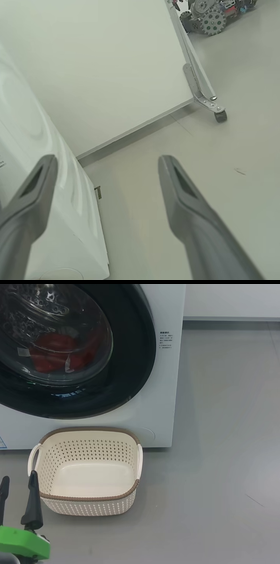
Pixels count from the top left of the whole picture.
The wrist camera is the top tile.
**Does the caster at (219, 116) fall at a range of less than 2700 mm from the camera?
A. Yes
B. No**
A

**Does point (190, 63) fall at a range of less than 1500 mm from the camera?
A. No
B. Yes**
B

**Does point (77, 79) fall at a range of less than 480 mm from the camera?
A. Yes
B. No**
B

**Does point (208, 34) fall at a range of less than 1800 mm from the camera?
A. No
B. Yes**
A

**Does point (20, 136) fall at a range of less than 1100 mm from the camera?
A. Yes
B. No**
A

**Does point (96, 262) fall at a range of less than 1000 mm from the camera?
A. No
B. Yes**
B

